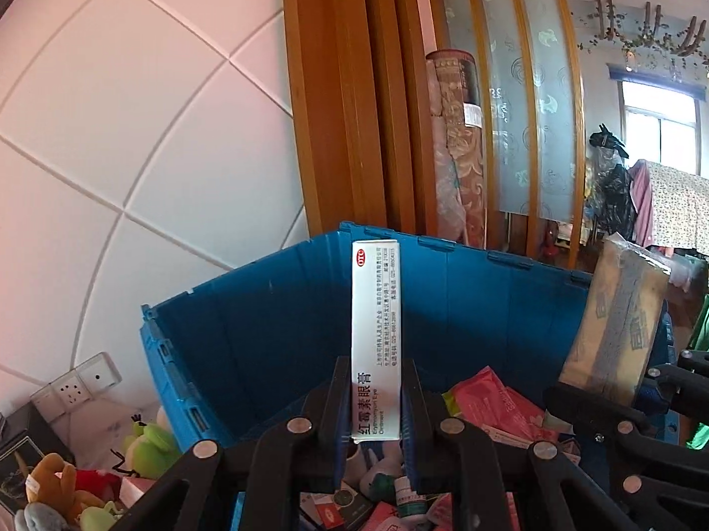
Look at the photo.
Input: For a 3.7 cm opening, is the narrow white ointment box at pixel (374, 259) narrow enough? Yes or no?
Output: yes
Input: Tell me which of the blue crate at pixel (236, 351) and the narrow white ointment box at pixel (374, 259) is more distant from the lens.
Output: the blue crate
Input: Please give distance of the narrow white ointment box at pixel (374, 259) from the blue crate at pixel (236, 351). Use cm.
Output: 43.2 cm
